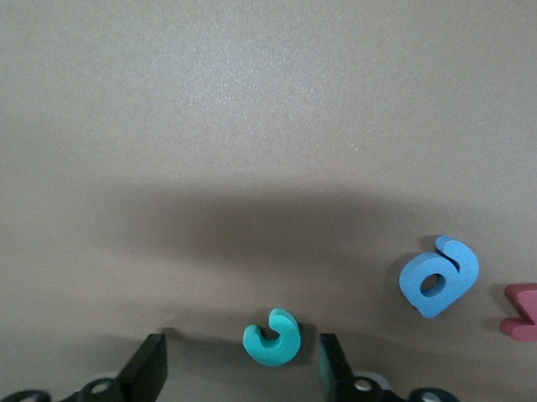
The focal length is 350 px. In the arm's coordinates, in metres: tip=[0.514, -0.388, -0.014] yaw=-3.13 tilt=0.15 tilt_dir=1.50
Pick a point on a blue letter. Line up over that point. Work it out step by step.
Blue letter: pixel (439, 276)
Where the gripper would land: (242, 347)
Gap right in the image ≈ 0.087 m
Gap up in the image ≈ 0.038 m
Image right, in the arm's axes = (cos(yaw), sin(yaw)) = (cos(-3.13), sin(-3.13)) = (-1.000, -0.012)
Image up, in the arm's axes = (-sin(yaw), cos(yaw)) = (0.012, -1.000)
Move = gap right × image right + gap up × image up = 0.087 × (-1.000, -0.012) + 0.038 × (0.012, -1.000) = (-0.087, -0.039) m
Goal = tip + move = (0.514, -0.388) + (-0.087, -0.039) = (0.427, -0.427) m
Distance to move = √((-0.087)² + (-0.039)²) = 0.095 m
Lined up already (within 0.02 m)? 0.095 ≥ 0.02, so no
